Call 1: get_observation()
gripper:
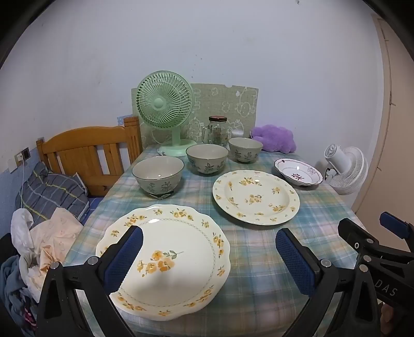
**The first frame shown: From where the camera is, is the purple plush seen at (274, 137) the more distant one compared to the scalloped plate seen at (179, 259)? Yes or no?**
Yes.

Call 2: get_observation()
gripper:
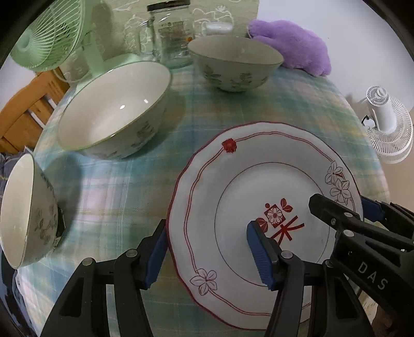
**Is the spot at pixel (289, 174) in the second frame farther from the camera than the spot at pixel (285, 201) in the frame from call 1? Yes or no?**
No.

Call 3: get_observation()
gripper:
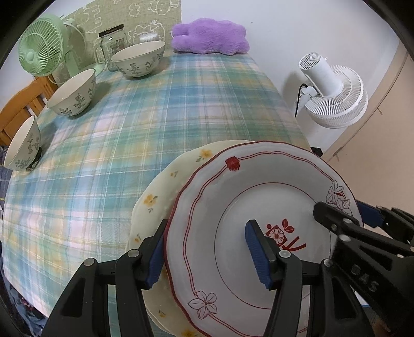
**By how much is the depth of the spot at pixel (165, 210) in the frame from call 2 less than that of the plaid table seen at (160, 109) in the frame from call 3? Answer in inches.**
3.7 inches.

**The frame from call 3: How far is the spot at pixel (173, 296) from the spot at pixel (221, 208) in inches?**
2.9 inches.

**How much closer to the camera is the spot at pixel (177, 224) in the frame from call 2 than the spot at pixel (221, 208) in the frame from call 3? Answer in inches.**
0.9 inches.

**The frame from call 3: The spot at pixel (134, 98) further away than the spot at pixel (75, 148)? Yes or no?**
Yes.

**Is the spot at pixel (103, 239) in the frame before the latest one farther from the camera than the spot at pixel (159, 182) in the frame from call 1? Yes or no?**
No.

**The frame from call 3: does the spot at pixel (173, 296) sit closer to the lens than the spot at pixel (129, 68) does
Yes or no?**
Yes.

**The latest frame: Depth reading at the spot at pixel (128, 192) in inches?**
6.7 inches.

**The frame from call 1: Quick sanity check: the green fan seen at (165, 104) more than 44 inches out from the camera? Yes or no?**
No.

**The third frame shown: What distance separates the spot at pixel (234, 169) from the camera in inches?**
4.9 inches.

